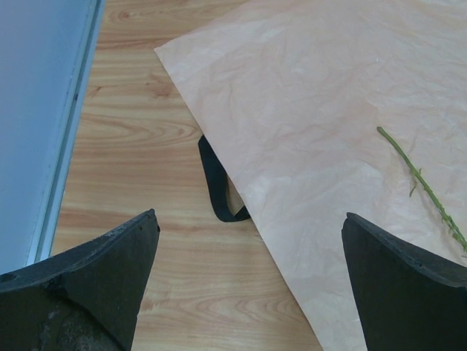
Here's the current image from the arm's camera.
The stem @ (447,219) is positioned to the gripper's right.
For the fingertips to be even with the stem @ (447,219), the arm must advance 11 centimeters.
